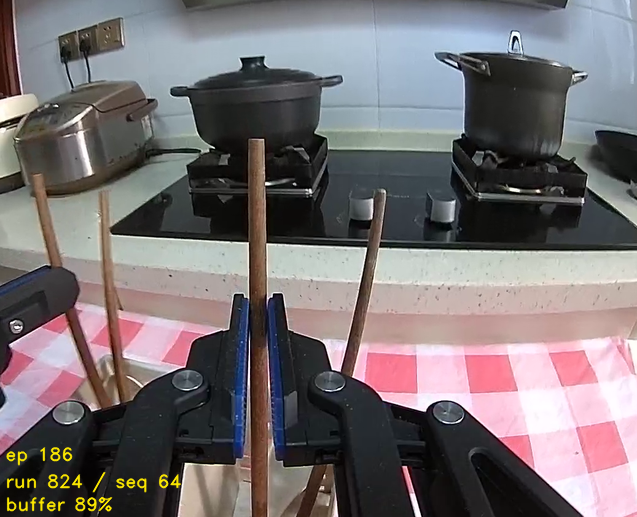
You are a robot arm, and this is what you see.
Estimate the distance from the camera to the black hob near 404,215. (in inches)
20.0 in
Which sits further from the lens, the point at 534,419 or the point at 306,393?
the point at 534,419
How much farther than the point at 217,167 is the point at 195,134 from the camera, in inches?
13.8 in
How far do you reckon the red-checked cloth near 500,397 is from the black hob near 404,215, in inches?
10.7 in
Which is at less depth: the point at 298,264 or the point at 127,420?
the point at 127,420
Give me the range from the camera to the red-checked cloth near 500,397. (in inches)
13.6 in
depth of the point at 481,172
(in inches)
21.0 in
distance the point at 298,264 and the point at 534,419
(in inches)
12.0 in
